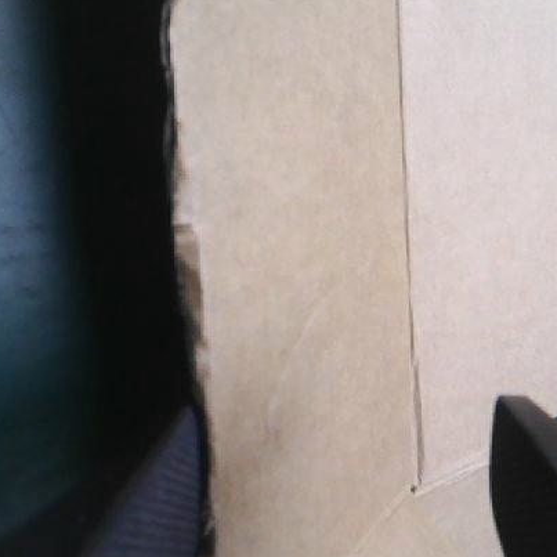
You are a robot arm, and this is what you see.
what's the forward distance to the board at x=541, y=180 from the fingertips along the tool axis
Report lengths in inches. I'd say 5.3 inches.
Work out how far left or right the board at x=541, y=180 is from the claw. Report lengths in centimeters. About 7.0 centimeters to the right.
